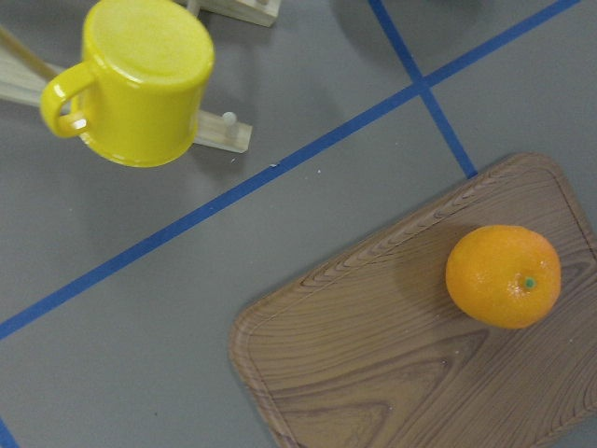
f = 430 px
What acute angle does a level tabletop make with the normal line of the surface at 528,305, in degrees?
75

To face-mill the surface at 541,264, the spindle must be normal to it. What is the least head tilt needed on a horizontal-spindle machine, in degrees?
77

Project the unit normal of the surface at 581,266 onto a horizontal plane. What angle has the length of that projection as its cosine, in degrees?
90

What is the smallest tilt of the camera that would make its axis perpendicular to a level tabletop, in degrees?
7

